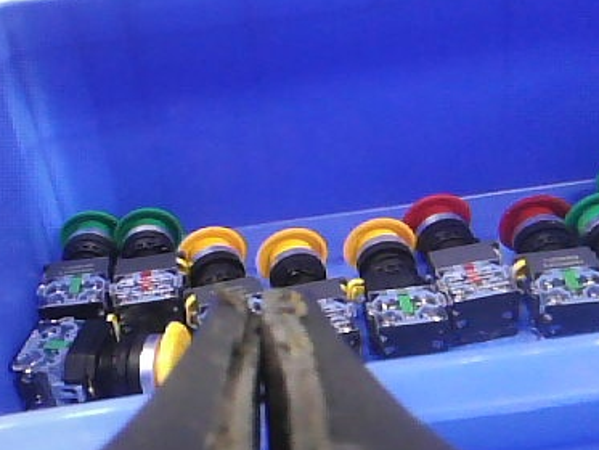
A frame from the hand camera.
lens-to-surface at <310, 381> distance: 8.9 centimetres
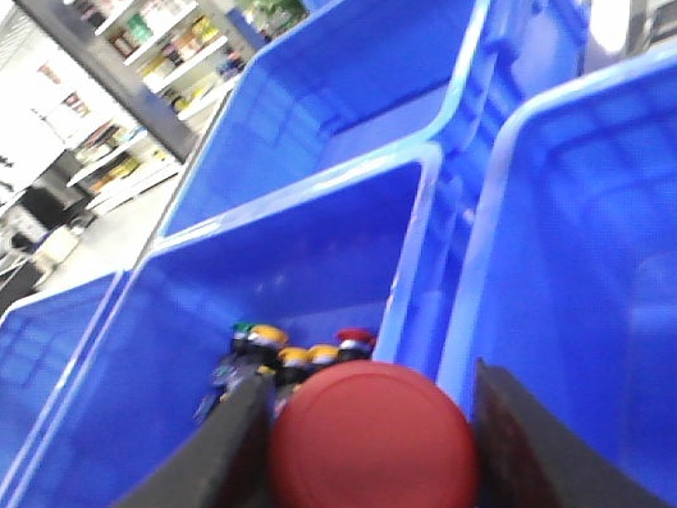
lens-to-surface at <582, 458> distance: 8.1 centimetres
